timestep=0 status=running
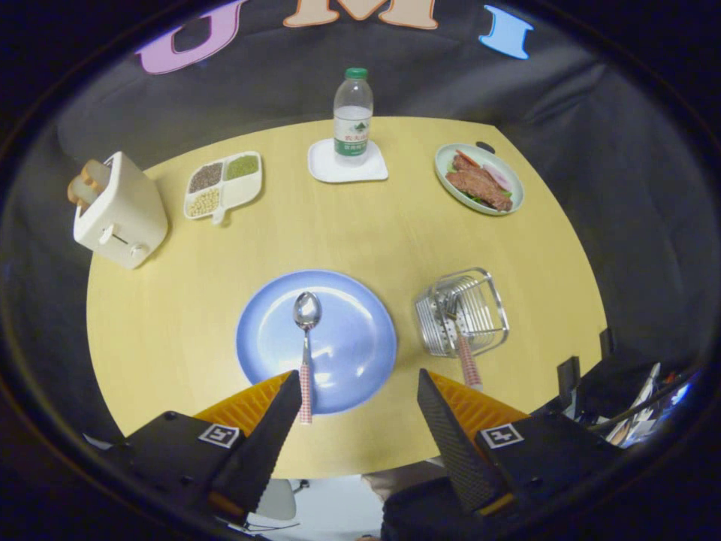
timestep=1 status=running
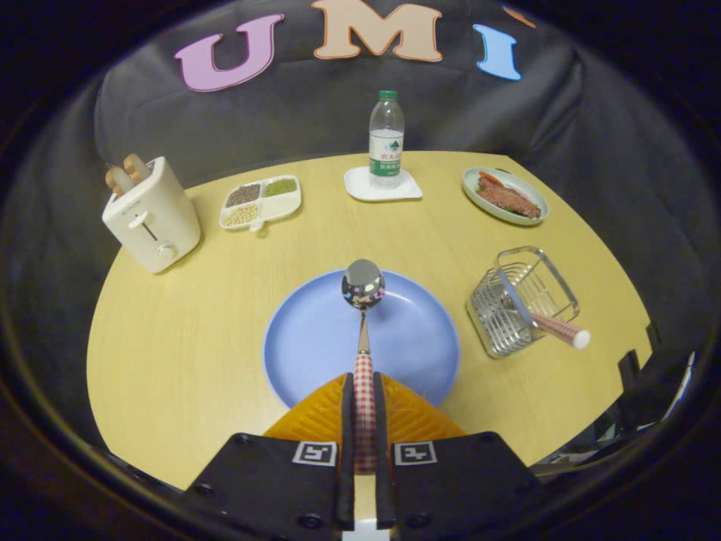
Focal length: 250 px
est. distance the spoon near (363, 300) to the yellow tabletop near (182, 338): 27.4 centimeters
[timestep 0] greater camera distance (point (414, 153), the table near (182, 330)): point (414, 153)
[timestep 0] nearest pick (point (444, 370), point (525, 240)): point (444, 370)
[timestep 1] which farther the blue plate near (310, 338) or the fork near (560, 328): the blue plate
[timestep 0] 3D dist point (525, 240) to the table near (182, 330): 64.7 centimeters
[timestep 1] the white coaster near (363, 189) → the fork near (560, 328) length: 44.1 centimeters
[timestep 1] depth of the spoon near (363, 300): 19.7 centimeters
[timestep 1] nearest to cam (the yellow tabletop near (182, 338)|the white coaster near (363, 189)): the yellow tabletop
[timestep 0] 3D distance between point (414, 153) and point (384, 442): 61.5 centimeters
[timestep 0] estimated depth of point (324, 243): 37.5 centimeters
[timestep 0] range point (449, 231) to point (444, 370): 26.4 centimeters
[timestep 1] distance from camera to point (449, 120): 58.4 centimeters
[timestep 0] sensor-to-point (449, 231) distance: 40.5 centimeters
